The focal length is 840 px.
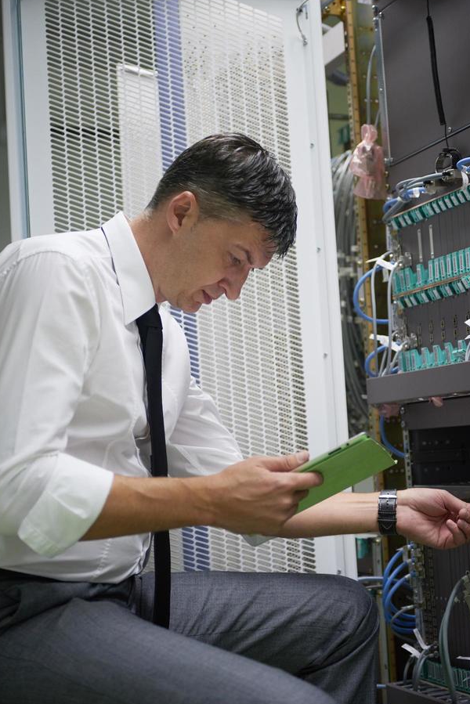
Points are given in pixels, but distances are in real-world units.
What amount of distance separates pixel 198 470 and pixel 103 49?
106cm

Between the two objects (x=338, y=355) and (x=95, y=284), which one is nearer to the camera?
(x=95, y=284)

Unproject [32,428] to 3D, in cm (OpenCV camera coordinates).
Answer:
(-28, 11, 118)

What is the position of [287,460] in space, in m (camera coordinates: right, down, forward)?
(0.08, 0.16, 1.27)

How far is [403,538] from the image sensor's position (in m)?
2.44

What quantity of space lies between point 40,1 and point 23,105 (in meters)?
0.26

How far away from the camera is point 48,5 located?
6.71 ft

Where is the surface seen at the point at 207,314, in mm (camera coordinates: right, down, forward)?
(-67, -91, 2044)

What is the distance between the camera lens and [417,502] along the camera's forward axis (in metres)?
1.67

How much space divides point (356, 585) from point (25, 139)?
1265 mm

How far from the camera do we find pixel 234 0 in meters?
2.15

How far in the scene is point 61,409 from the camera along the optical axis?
1.21 meters

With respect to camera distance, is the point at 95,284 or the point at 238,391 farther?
the point at 238,391

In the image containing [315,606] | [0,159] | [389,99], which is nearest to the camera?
[315,606]

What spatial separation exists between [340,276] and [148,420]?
1.32 metres

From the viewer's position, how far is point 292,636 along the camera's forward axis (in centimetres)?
162

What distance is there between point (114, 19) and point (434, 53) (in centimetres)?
79

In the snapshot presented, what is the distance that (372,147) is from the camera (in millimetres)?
2072

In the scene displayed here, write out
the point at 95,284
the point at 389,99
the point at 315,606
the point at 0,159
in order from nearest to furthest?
the point at 95,284 → the point at 315,606 → the point at 389,99 → the point at 0,159

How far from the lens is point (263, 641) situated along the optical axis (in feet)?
5.31

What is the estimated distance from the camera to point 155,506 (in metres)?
1.19

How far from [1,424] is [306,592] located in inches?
30.3

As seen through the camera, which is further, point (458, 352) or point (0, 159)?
point (0, 159)
